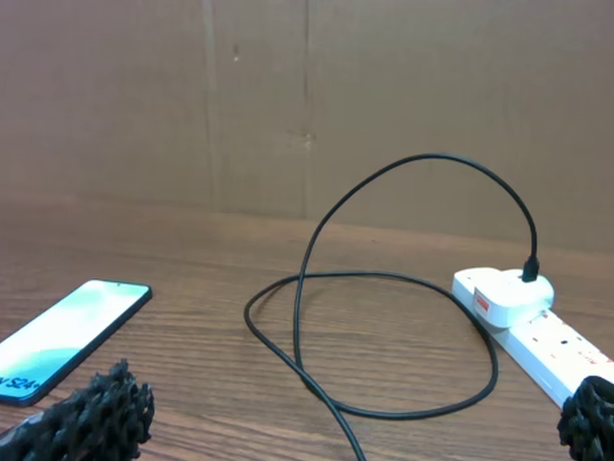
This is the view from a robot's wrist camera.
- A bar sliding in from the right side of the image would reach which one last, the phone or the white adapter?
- The phone
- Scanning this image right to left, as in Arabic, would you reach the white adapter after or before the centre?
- Before
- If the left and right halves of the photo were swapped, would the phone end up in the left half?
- No
